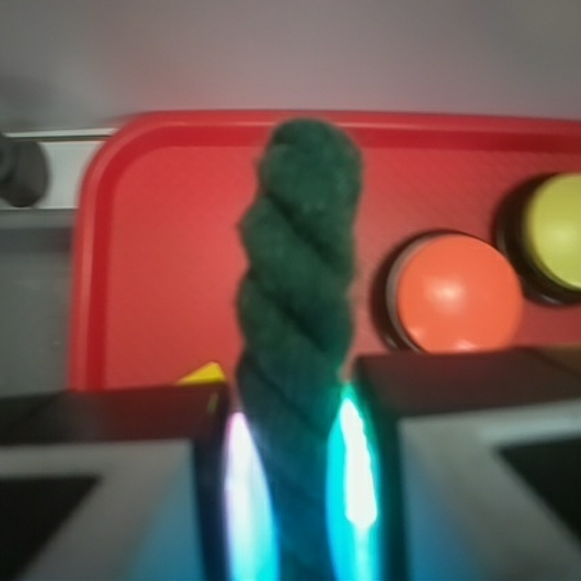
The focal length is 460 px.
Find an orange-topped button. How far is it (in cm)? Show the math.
Position in the image: (453, 289)
Edges: (388, 293), (520, 293)
Size in pixels = 520 − 388 = 132 px
True size ≈ 7.4 cm
Distance = focal length × true size / size in pixels = 460 × 7.4 / 132 = 25.8 cm
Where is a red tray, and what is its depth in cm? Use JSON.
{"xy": [168, 192], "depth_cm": 28.3}
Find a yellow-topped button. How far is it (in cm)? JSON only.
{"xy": [578, 224], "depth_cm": 25.9}
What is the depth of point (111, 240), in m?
0.277
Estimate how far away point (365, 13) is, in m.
0.202
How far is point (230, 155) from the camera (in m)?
0.289
